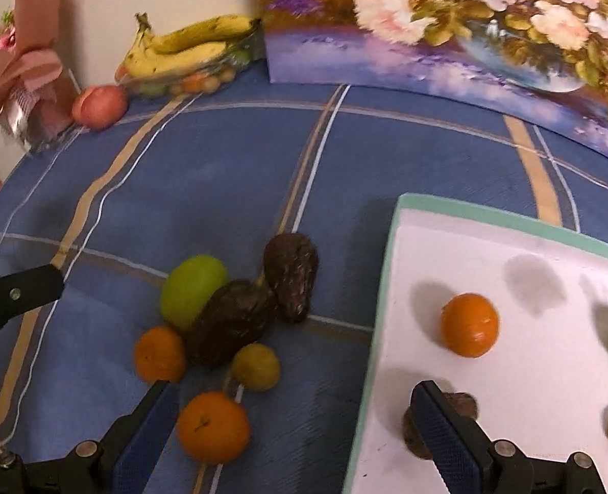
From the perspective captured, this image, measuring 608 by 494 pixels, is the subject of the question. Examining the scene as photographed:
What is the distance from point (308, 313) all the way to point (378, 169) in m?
0.137

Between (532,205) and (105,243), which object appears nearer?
(532,205)

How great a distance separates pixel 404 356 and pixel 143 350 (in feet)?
0.501

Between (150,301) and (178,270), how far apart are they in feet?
0.161

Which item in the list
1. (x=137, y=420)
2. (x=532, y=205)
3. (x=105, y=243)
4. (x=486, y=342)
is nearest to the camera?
(x=137, y=420)

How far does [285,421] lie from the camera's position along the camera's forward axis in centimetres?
15.2

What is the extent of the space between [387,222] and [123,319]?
0.675 feet

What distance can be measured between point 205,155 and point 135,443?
27.5 cm

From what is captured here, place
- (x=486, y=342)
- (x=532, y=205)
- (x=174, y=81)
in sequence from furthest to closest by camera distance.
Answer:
(x=174, y=81)
(x=532, y=205)
(x=486, y=342)

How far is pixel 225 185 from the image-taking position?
0.262 meters

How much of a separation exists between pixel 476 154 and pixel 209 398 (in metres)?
0.291

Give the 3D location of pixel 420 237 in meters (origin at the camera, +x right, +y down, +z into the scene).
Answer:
(0.081, -0.008, 0.209)

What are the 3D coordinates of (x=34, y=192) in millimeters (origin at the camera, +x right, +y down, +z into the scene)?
(-405, -106, 343)

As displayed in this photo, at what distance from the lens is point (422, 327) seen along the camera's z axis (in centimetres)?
17.3

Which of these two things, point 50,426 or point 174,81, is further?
point 174,81

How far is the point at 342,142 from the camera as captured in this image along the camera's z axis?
0.275m

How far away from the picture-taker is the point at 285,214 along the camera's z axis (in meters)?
0.235

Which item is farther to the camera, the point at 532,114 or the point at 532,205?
the point at 532,114

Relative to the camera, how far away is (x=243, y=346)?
0.163 m

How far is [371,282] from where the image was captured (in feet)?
0.642

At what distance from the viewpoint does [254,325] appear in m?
0.165

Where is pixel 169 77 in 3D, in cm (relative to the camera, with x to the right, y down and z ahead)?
(-18.1, -24.5, 36.3)

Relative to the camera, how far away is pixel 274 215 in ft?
0.772
